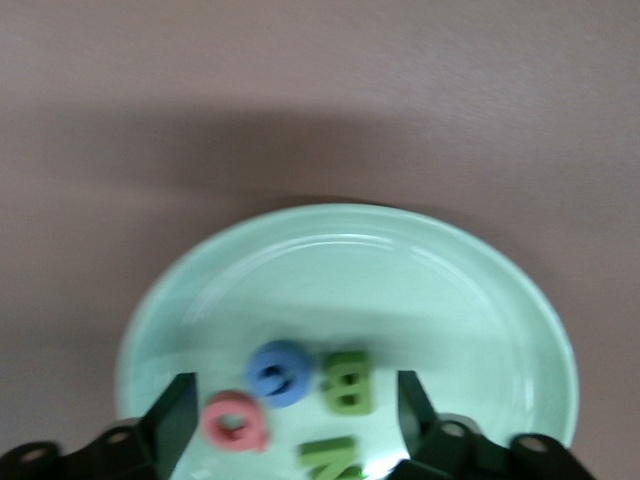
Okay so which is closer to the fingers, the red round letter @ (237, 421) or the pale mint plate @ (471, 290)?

the red round letter

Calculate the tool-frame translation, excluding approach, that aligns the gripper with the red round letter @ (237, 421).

left: 3.3 cm; down: 3.7 cm

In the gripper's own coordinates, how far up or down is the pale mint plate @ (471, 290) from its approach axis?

up: 3.8 cm

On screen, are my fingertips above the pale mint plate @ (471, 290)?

no

